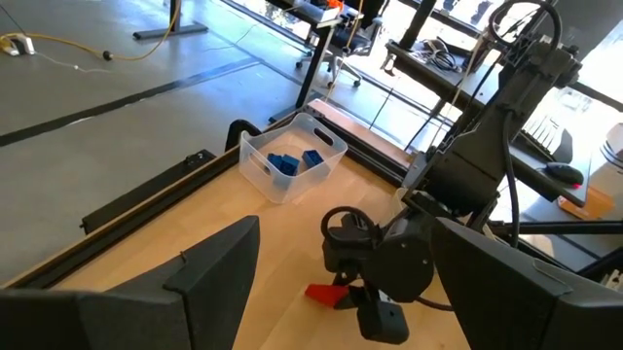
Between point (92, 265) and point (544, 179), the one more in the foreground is point (92, 265).
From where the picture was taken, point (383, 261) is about 32.3 cm away.
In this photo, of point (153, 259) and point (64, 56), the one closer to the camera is point (153, 259).
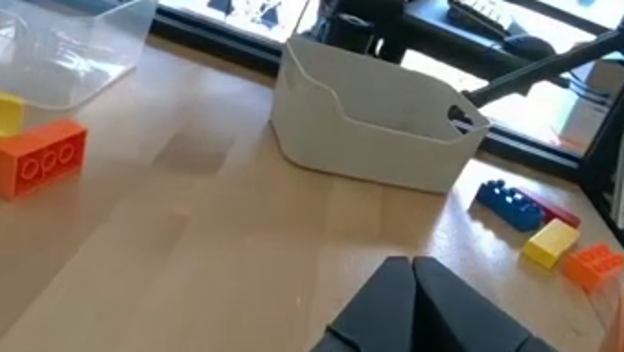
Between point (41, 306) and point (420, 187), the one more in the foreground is point (41, 306).
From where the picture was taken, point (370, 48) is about 74.1 cm away.
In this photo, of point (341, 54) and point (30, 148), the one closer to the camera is point (30, 148).
